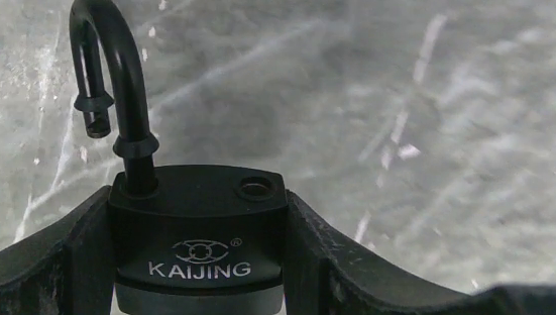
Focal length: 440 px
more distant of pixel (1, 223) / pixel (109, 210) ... pixel (1, 223)
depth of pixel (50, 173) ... 17.7 cm
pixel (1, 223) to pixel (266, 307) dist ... 13.3 cm
